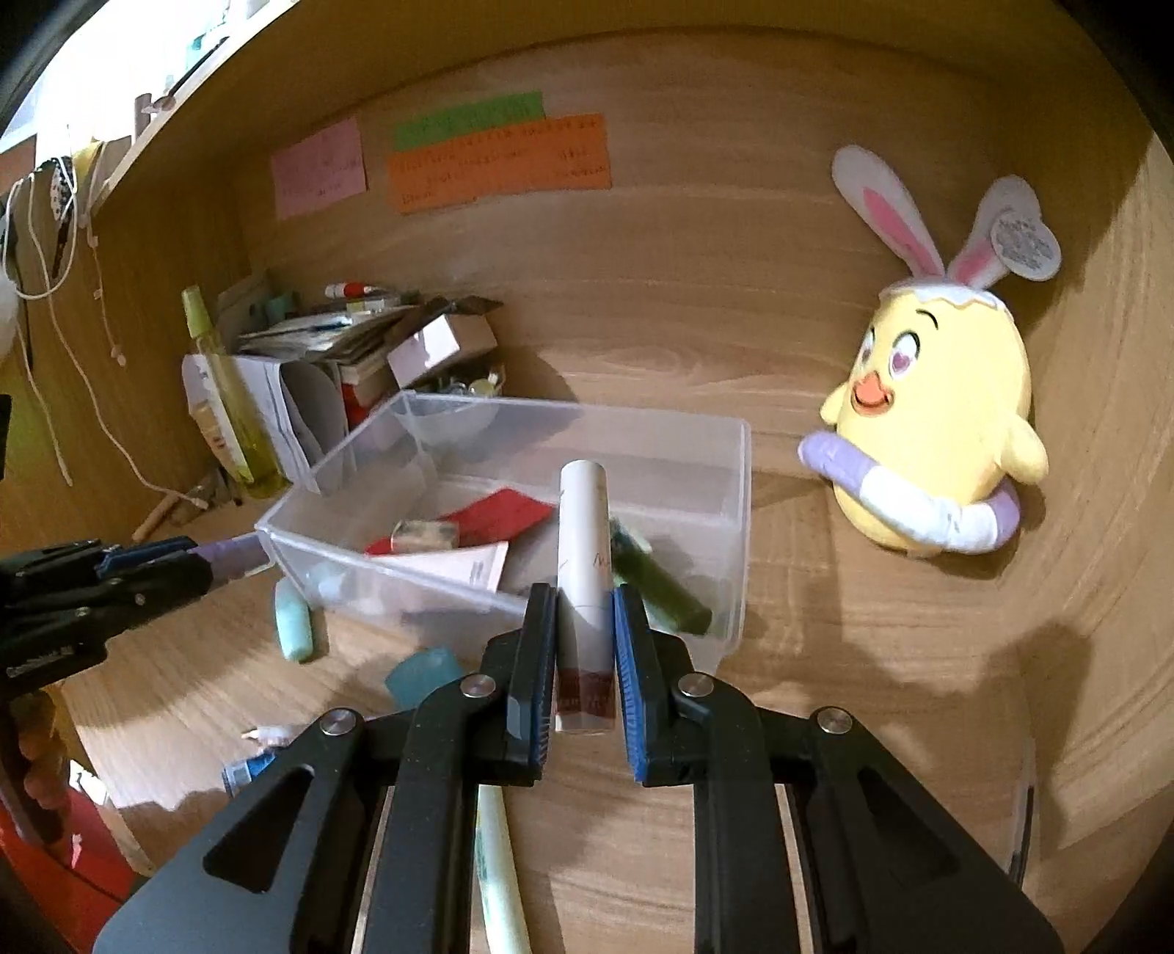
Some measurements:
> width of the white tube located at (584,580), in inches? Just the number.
0.5
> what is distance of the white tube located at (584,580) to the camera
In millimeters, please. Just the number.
117
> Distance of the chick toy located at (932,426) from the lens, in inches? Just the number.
7.4
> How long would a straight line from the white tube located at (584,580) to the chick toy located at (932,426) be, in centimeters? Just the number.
20.9
